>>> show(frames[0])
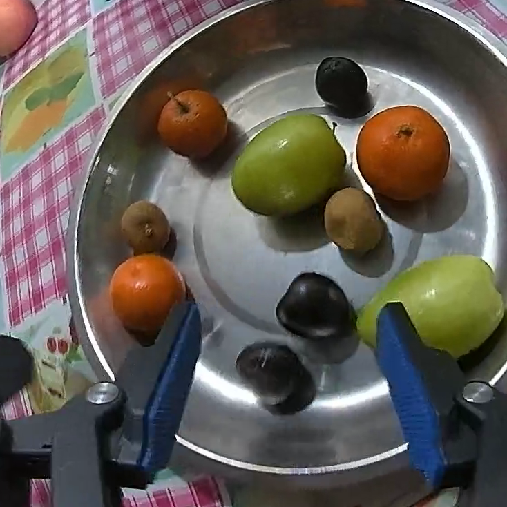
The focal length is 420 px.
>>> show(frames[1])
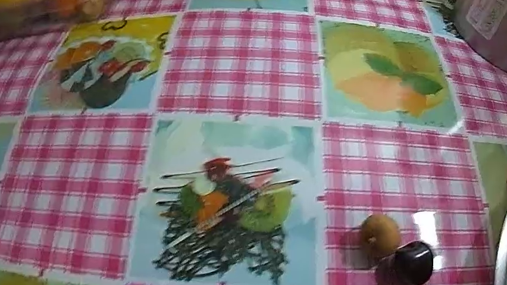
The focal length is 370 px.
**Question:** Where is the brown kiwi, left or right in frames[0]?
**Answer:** Left

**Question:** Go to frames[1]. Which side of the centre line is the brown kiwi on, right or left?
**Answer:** Right

